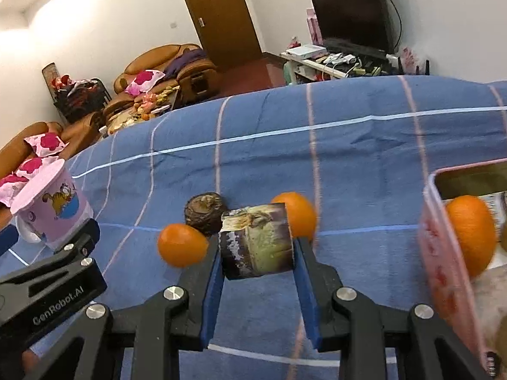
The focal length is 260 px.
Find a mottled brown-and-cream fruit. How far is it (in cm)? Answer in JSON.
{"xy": [256, 243], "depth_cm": 10.3}
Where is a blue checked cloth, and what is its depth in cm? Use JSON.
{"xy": [361, 146], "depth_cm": 19.5}
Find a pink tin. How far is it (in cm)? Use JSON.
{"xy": [435, 244], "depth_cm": 11.5}
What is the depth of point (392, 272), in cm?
13.9
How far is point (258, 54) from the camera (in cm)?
405.0
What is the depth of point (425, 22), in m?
0.94
